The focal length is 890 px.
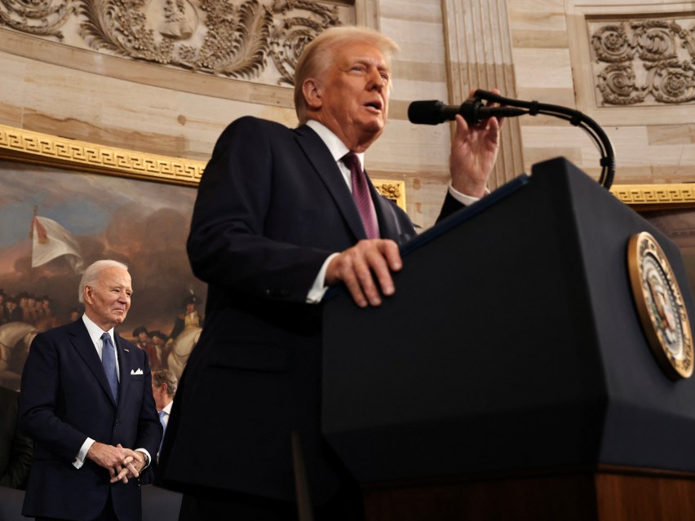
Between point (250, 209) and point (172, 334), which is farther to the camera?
point (172, 334)

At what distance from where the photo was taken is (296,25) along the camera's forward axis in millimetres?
7235

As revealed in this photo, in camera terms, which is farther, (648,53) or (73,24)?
(648,53)

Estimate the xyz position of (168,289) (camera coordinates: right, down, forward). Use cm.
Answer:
(-121, 20, 599)

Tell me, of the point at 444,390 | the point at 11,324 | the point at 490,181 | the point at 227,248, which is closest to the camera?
the point at 444,390

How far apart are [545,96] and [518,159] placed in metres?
0.82

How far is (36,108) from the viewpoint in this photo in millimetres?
5860

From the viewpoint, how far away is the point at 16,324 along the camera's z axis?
17.7ft

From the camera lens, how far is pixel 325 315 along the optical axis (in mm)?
1612

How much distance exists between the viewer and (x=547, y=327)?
4.38 feet

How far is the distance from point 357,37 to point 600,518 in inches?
60.0

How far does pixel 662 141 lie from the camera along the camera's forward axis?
25.3 feet

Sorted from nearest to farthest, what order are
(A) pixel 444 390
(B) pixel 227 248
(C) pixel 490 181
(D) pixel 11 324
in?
1. (A) pixel 444 390
2. (B) pixel 227 248
3. (D) pixel 11 324
4. (C) pixel 490 181

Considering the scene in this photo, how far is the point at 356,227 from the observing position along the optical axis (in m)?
1.95

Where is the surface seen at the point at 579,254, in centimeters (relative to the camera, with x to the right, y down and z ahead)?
(35, -1, 133)

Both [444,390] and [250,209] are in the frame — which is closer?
[444,390]

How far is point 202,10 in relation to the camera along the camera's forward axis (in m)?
6.84

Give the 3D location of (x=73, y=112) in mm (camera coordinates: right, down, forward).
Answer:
(-1850, -998, 6007)

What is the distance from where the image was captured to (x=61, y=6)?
620cm

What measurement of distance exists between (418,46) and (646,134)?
2109mm

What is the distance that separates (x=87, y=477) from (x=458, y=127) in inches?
114

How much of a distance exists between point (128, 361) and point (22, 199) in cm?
157

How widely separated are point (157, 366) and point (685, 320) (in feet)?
15.1
